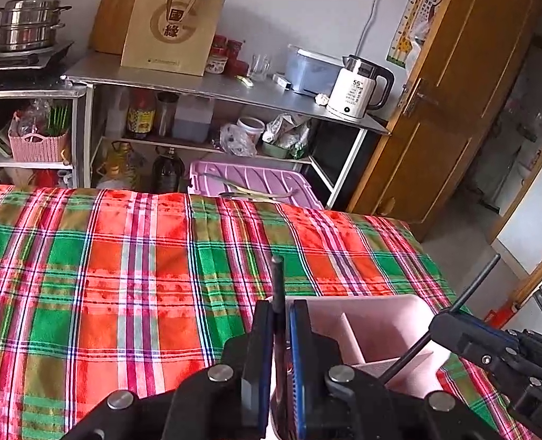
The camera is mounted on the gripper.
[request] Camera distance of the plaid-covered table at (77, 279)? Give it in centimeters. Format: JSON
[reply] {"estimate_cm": 31.7}
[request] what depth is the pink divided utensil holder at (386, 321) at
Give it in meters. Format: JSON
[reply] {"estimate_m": 0.254}
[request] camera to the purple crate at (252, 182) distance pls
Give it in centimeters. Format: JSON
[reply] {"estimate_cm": 137.0}
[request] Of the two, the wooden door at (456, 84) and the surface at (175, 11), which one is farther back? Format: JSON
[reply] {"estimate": "wooden door at (456, 84)"}
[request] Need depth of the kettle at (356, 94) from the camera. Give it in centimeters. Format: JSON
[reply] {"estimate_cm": 109.3}
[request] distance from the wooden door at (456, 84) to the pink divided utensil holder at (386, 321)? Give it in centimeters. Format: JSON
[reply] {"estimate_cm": 139.7}
